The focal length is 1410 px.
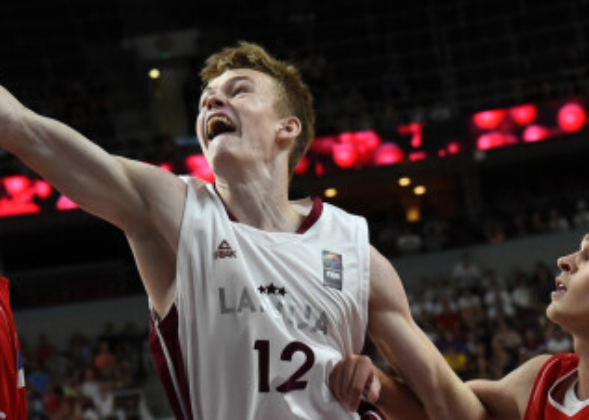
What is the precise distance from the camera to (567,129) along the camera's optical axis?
2125 centimetres

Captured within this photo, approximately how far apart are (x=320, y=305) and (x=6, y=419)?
100 centimetres

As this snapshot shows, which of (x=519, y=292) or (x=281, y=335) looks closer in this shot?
(x=281, y=335)

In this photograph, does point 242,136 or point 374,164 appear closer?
point 242,136

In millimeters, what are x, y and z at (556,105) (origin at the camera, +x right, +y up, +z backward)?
(3971, 1589, -21372)

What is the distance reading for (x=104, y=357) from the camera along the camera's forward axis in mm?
21378

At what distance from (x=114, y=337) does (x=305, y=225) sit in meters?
18.7

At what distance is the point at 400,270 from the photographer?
22.5m

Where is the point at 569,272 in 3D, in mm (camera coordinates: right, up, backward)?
(684, -155, -3495)

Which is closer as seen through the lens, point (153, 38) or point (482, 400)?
point (482, 400)

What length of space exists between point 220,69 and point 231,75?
0.25 ft

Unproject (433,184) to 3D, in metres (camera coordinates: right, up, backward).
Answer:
(2.46, 0.44, -24.82)

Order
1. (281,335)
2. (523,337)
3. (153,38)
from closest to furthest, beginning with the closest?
(281,335), (523,337), (153,38)

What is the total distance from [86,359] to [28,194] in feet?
8.92

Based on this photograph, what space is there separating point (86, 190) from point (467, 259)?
19542mm

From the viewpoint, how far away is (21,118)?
3191 mm

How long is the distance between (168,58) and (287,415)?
21.4 metres

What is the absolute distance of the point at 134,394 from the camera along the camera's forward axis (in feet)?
68.2

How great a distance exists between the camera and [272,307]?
11.0ft

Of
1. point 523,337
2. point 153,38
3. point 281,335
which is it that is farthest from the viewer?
point 153,38

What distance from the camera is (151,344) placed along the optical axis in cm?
349

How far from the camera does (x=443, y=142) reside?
848 inches

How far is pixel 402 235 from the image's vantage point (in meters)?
23.4
